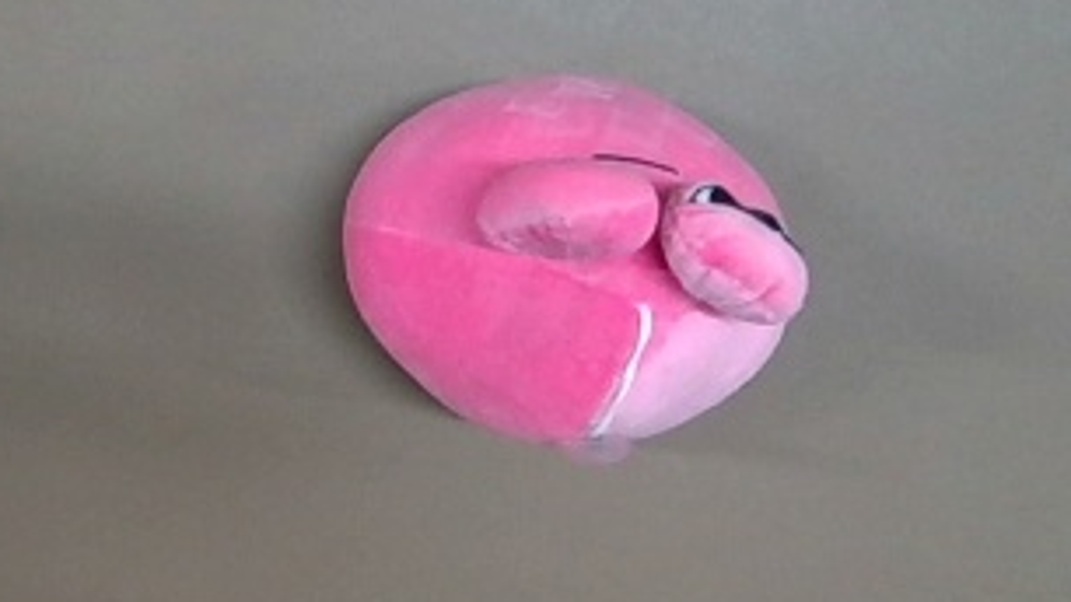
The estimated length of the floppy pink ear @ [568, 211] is 2.4 inches.
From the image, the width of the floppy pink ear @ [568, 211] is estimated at 1.3 inches.
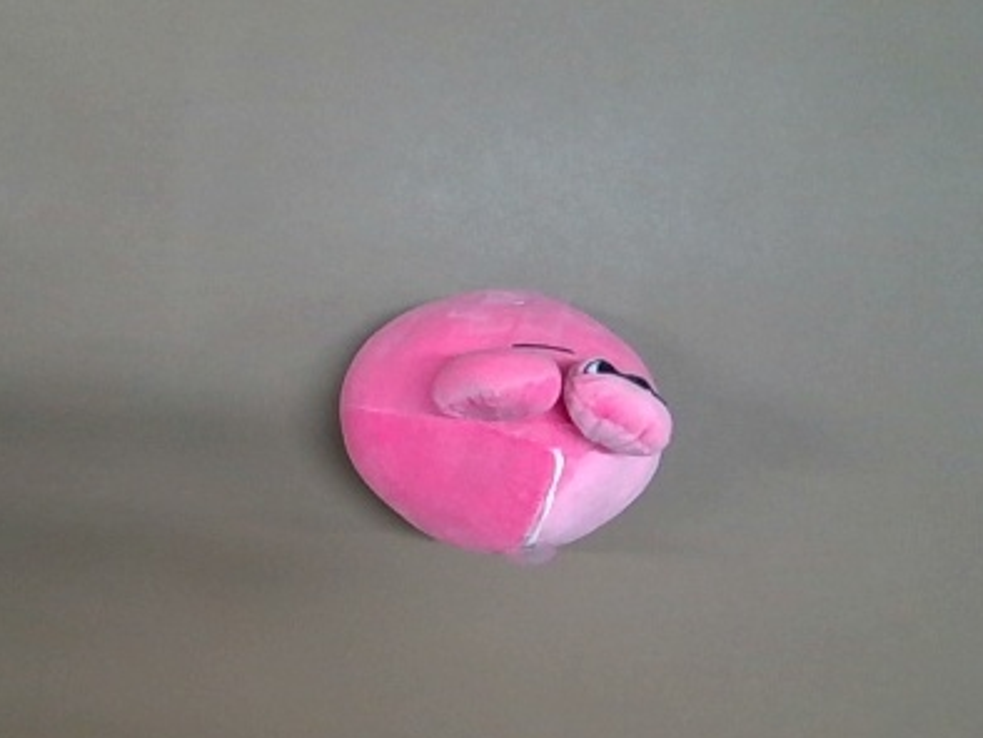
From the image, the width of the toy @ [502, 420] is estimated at 6.5 inches.
